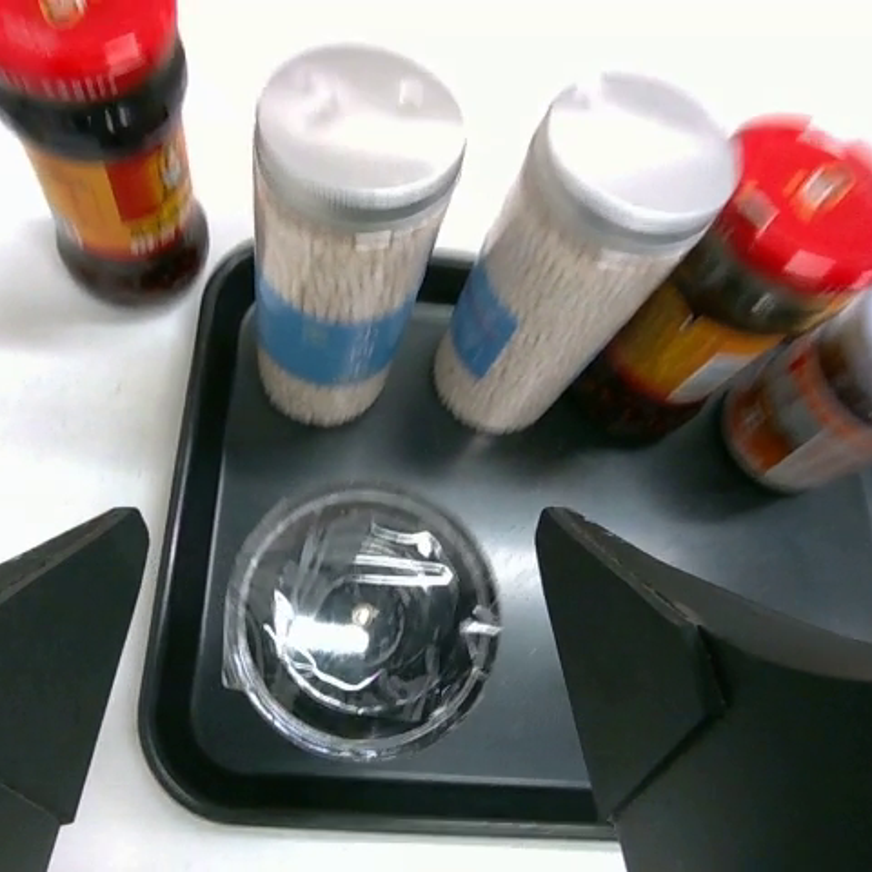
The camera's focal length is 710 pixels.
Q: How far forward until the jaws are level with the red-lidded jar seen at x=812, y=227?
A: 0.104 metres
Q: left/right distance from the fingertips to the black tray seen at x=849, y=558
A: 0.231 metres to the right
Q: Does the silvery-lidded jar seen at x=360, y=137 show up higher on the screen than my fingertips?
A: yes
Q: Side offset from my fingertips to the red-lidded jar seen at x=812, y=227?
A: 0.142 metres to the right
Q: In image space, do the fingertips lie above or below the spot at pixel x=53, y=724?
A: above
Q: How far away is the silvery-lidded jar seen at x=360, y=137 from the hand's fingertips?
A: 0.105 metres
